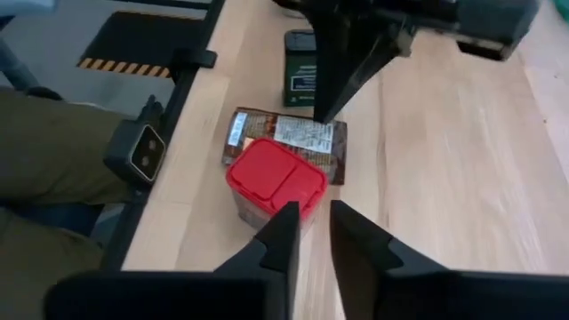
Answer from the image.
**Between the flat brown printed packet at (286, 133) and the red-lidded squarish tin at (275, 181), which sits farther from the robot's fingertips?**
the flat brown printed packet

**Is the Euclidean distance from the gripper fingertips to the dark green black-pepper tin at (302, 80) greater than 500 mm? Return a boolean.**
false

